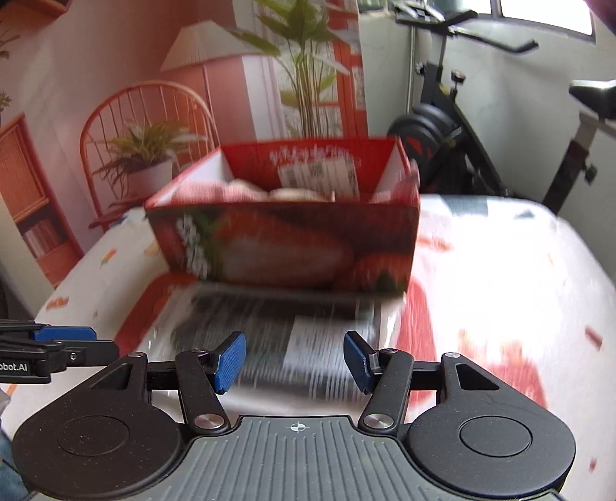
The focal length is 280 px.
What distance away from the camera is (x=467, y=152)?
31.23 inches

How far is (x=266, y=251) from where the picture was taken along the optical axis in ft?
0.99

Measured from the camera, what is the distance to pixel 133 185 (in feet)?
2.40

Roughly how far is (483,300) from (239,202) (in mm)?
301

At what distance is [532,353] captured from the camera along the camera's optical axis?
0.22 m

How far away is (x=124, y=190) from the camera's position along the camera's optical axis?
72.8 centimetres

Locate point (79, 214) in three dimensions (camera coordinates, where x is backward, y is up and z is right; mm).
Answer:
(-696, 168, -667)

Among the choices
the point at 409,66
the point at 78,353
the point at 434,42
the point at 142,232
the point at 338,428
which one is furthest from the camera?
the point at 409,66

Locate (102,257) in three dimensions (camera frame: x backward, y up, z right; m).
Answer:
(-0.490, 0.023, -0.391)

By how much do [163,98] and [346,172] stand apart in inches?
22.24

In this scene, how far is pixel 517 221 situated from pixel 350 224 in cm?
39.3

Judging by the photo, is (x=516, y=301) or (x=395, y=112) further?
(x=395, y=112)

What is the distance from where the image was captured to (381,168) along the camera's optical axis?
0.43 metres

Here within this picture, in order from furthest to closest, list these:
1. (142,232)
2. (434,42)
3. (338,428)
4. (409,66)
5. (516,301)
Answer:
(409,66), (434,42), (142,232), (516,301), (338,428)

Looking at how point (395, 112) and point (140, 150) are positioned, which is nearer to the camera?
point (140, 150)

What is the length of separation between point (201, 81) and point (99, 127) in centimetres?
31.5

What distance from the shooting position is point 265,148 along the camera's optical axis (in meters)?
0.46

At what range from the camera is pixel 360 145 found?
414mm

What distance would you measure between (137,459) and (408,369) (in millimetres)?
78

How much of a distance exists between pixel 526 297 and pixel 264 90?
0.80 metres

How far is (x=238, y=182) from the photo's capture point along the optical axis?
1.529ft

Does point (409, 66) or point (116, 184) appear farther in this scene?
point (409, 66)

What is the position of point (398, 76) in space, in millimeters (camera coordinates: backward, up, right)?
(-1093, 927, 502)
